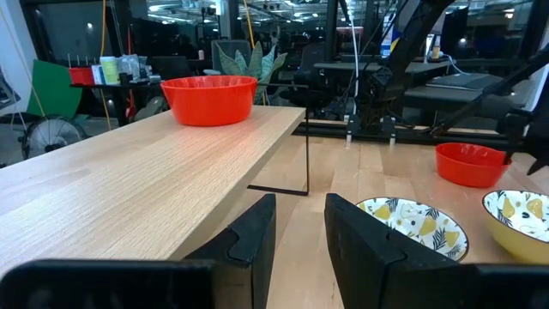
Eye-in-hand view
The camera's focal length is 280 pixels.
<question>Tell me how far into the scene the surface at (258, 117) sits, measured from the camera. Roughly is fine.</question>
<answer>38 centimeters</answer>
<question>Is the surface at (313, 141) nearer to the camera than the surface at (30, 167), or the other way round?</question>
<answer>the surface at (30, 167)</answer>
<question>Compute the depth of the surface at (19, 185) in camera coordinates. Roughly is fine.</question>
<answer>21 centimeters</answer>
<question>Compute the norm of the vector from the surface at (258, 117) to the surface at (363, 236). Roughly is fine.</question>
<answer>32 centimeters</answer>
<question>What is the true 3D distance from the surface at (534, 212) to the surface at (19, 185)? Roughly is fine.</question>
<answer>56 centimeters</answer>
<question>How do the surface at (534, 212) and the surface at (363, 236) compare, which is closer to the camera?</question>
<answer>the surface at (363, 236)</answer>
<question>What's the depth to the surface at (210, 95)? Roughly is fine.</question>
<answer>31 centimeters</answer>
